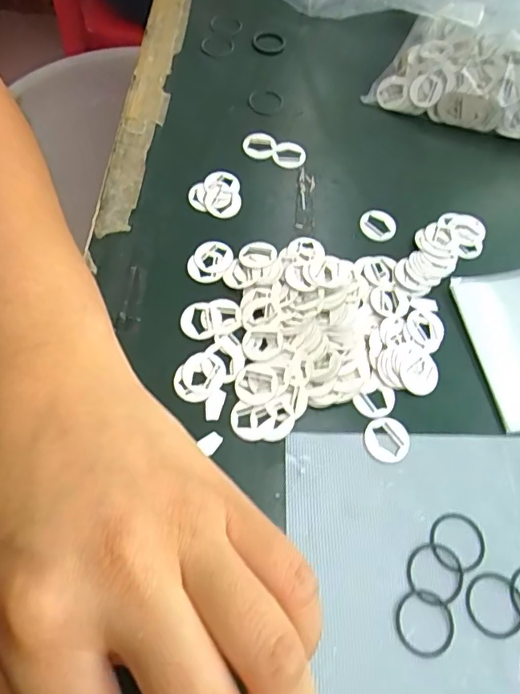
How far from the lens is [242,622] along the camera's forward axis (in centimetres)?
12.9

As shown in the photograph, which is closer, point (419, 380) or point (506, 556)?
point (506, 556)

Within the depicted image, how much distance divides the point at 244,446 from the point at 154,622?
0.301 ft

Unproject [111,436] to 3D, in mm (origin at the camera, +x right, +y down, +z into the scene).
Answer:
(-45, 27, 159)

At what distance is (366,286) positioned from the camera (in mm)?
244

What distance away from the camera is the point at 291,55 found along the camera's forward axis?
326 millimetres

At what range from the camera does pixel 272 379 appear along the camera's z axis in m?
0.218

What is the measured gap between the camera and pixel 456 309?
24.1cm

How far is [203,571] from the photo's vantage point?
0.136 m

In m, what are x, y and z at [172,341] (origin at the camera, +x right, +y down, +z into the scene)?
(-0.039, -0.003, 0.228)

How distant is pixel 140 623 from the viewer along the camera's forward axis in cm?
12.4

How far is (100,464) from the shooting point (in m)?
0.148

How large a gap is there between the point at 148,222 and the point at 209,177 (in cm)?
4.2

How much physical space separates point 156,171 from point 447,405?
0.187 m

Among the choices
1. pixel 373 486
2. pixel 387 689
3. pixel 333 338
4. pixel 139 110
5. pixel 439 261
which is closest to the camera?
pixel 387 689

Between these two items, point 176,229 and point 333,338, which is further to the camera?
point 176,229

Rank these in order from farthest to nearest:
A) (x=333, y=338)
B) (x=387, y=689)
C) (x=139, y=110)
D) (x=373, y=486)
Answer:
(x=139, y=110)
(x=333, y=338)
(x=373, y=486)
(x=387, y=689)

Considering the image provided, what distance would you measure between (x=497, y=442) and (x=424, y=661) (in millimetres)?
87

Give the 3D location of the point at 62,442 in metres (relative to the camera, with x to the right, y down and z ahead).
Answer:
(-0.057, 0.028, 0.153)

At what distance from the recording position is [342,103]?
30.7 centimetres

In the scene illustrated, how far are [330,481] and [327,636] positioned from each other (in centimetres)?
5.2

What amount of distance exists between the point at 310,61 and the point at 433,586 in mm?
303
